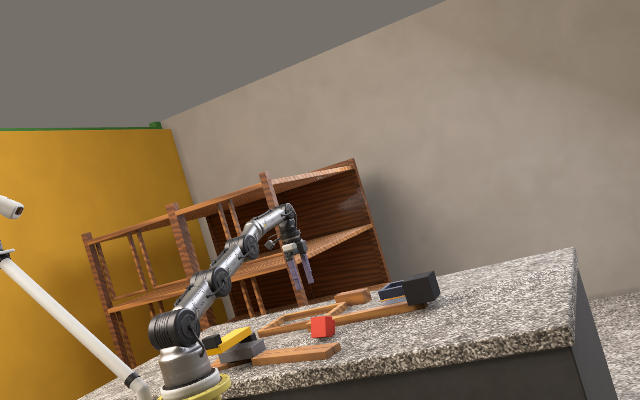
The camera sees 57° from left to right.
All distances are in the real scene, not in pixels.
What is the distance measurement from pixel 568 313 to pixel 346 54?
3584mm

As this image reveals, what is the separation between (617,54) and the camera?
3.937m

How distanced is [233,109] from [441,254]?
2.154m

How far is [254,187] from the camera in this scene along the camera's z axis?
10.530 ft

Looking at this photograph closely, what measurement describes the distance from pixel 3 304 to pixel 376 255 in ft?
8.075

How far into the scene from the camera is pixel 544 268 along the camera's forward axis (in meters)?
1.976

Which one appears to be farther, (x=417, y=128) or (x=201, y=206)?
(x=417, y=128)

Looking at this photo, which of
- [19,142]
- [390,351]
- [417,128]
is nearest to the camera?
[390,351]

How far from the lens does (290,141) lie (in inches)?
196.08

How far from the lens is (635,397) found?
258.2 cm

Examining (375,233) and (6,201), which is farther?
(375,233)

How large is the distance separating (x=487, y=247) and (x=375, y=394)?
10.091ft

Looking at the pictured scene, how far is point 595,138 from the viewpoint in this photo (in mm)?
4049

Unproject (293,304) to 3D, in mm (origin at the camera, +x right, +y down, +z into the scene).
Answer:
(-208, 821, 4675)

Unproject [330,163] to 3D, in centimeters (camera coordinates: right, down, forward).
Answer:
(8.6, -29.8, 485.8)

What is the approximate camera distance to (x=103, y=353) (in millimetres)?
1429

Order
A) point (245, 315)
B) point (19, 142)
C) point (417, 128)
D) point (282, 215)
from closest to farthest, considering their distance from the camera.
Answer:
point (282, 215)
point (19, 142)
point (417, 128)
point (245, 315)

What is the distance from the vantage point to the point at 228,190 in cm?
528.4

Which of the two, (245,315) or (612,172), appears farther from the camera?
(245,315)

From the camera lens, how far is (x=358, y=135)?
473.2 cm

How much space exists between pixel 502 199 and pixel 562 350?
122.26 inches

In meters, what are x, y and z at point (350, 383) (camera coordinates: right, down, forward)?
(0.081, 0.489, 1.585)

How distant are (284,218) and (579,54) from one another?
301.5 cm
